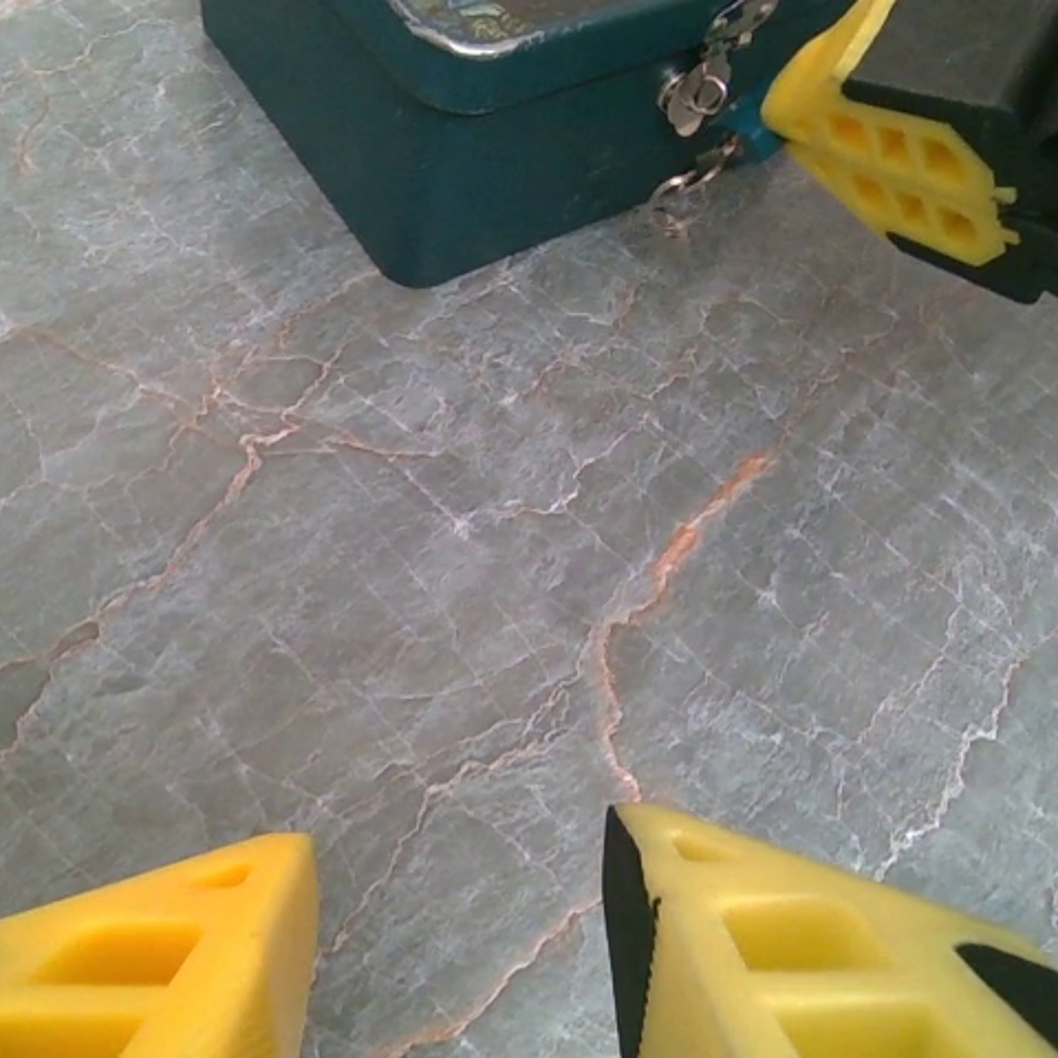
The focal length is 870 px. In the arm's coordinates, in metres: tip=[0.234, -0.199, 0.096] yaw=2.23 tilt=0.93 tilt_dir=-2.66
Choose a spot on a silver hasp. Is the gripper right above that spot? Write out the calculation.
Silver hasp: at (704, 89)
Where the gripper would land: (368, 898)
Offset right in the image ≈ 0.073 m
Offset up in the image ≈ 0.186 m
Image right, in the arm's axes = (cos(yaw), sin(yaw)) = (cos(2.23), sin(2.23)) = (-0.612, 0.790)
Image up, in the arm's axes = (-sin(yaw), cos(yaw)) = (-0.790, -0.612)
Move = offset right × image right + offset up × image up = 0.073 × (-0.612, 0.790) + 0.186 × (-0.790, -0.612) = (-0.192, -0.056) m
Target = tip + move = (0.234, -0.199) + (-0.192, -0.056) = (0.042, -0.255) m
Length of the move = √((-0.192)² + (-0.056)²) = 0.200 m
Lined up (within 0.02 m)? 0.200 ≥ 0.02, so no
